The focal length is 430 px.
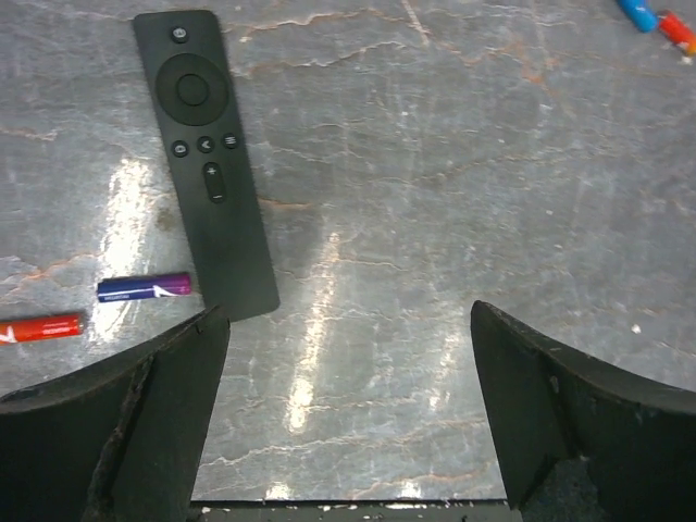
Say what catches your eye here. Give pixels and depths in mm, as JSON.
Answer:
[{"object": "red battery", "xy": [41, 327], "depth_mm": 201}, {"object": "purple-blue battery", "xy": [144, 287], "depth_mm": 212}]

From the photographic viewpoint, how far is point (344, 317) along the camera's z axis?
0.26m

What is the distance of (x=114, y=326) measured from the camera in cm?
21.8

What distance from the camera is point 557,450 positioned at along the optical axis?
0.09 meters

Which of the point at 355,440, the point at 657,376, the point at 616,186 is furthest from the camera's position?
the point at 657,376

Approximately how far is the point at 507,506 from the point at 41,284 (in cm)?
34.6

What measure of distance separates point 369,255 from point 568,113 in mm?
166

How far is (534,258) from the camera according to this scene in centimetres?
29.4

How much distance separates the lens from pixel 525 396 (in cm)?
10.2

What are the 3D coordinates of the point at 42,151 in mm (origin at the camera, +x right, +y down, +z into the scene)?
(-145, -51, 195)

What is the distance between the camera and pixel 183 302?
0.744 ft

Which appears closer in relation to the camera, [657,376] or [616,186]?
[616,186]

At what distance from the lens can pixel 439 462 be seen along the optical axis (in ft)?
0.98

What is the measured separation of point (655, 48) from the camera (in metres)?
0.29

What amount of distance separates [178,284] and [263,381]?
7.6 cm

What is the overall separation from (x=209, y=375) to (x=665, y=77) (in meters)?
0.36

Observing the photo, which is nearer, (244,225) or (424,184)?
(244,225)

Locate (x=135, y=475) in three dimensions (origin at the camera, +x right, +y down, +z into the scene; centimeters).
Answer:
(-4.6, 4.4, 8.7)
